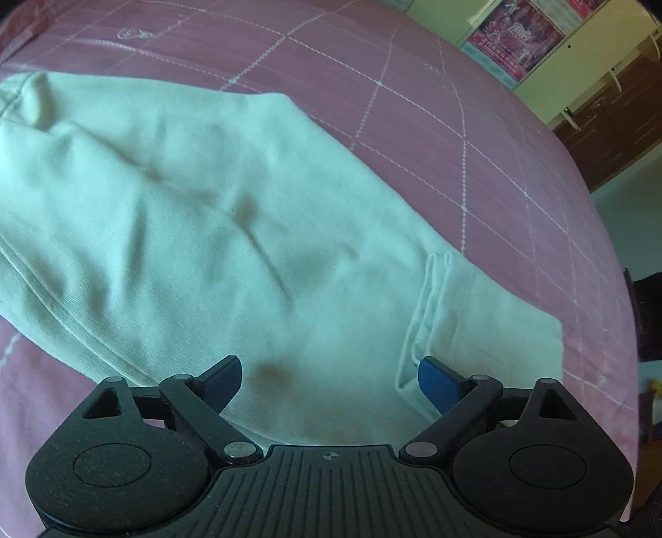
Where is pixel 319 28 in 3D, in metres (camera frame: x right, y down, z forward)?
(-0.019, -0.427, 0.379)

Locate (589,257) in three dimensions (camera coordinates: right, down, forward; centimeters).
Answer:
(58.5, -6.8, 51.7)

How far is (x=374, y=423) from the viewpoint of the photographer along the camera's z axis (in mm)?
188

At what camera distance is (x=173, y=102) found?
0.682 ft

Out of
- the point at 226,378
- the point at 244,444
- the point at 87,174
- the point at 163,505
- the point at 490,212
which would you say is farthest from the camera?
the point at 490,212

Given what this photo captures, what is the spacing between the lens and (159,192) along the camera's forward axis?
157mm

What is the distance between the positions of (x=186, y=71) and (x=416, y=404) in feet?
1.281

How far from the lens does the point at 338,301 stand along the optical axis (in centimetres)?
21.0

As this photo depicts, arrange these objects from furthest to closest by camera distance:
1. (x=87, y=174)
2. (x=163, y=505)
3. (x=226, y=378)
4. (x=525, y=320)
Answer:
(x=525, y=320) → (x=87, y=174) → (x=226, y=378) → (x=163, y=505)

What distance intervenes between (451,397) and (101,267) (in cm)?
19.0

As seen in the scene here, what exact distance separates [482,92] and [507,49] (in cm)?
102.7

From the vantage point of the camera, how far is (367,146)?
31.0 cm

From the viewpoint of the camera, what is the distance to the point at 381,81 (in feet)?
1.229

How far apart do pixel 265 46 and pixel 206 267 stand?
1.105 ft

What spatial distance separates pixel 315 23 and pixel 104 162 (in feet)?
1.496

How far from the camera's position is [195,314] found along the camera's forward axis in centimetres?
16.3

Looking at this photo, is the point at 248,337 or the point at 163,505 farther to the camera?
the point at 248,337

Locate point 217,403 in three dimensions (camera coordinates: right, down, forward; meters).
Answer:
(-0.044, 0.046, 0.111)

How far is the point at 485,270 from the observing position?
0.316 metres

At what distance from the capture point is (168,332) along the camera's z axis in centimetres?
15.3

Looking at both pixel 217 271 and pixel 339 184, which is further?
pixel 339 184

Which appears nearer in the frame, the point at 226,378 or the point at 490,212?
the point at 226,378

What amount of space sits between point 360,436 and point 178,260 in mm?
153
